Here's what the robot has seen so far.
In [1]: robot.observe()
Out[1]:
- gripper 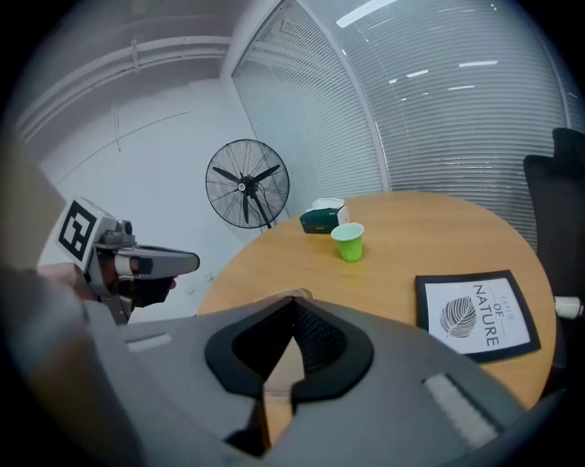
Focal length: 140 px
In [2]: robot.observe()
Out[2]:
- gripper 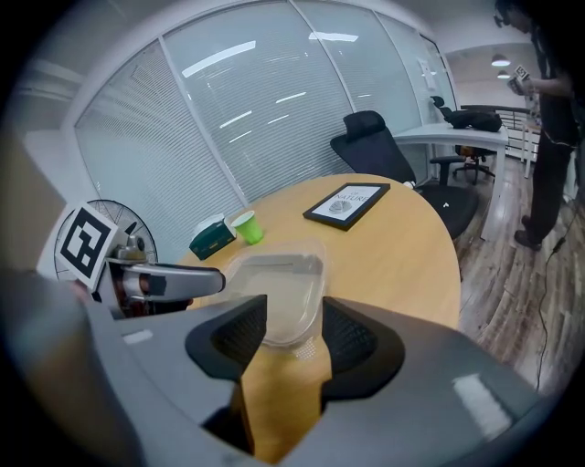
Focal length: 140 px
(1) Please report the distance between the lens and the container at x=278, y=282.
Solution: Approx. 200 mm
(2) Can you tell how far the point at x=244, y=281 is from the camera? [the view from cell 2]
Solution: Approx. 216 mm
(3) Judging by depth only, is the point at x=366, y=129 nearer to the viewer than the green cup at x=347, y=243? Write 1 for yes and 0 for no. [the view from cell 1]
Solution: 0
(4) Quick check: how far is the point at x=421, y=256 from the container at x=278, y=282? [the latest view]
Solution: Approx. 207 mm
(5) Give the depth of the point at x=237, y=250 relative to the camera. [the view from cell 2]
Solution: Approx. 392 mm
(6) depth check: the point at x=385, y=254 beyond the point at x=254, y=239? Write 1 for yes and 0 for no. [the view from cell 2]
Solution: 0
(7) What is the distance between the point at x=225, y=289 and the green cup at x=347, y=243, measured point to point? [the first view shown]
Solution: Approx. 379 mm
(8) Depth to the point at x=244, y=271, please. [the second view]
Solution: Approx. 222 mm
